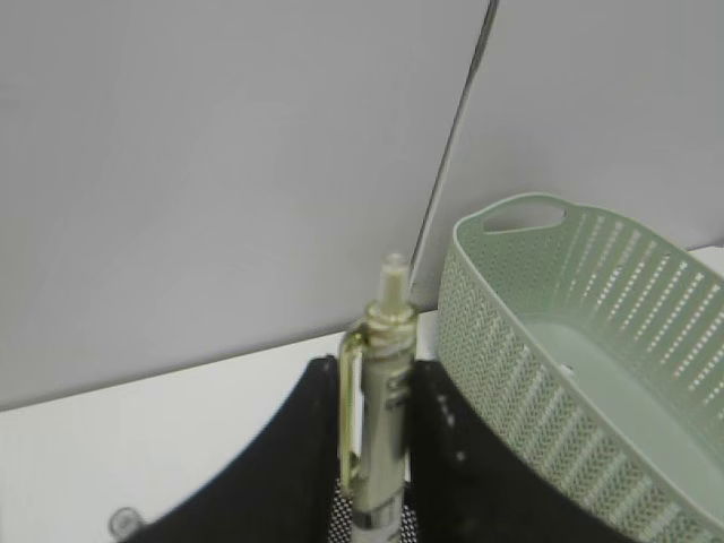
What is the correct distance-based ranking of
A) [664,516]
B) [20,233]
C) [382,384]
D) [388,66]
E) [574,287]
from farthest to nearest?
[574,287] → [388,66] → [20,233] → [664,516] → [382,384]

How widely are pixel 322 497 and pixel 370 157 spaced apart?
0.737ft

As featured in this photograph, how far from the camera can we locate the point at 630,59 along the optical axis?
34.8cm

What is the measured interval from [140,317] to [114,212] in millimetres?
62

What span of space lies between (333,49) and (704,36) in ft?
0.881

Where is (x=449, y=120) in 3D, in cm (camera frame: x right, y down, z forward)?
(4.8, -7.3, 30.7)

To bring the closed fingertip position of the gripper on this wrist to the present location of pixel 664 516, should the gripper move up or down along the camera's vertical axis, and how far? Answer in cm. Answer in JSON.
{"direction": "down", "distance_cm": 6.3}

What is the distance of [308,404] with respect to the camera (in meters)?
0.096

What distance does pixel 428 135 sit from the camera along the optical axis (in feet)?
1.002

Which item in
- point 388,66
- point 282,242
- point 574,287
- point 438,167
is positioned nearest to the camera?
point 388,66

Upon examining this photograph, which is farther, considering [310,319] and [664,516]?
[310,319]

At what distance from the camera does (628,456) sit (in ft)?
0.684

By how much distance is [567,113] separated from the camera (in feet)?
1.145

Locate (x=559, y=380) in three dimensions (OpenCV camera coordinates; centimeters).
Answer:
(8.2, 5.3, 23.3)

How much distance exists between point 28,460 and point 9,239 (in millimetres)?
101

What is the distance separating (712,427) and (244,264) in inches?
11.18

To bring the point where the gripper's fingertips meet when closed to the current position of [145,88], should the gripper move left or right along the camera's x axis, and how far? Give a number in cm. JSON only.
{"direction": "left", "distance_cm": 8.8}

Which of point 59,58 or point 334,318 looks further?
point 334,318

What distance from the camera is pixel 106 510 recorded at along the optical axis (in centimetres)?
23.9

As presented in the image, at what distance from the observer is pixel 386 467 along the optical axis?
119 millimetres

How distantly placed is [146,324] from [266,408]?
0.076 m

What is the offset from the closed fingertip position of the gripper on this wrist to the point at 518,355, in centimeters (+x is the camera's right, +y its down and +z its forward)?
(6.9, 1.5, 13.3)

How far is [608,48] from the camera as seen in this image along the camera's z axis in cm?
33.3

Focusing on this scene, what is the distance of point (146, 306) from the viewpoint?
27.9cm

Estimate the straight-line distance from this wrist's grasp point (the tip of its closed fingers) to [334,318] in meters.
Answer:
0.236

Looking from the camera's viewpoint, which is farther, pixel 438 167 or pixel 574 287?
pixel 574 287

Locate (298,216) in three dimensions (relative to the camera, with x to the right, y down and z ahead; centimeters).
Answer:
(-3.4, -1.9, 29.4)
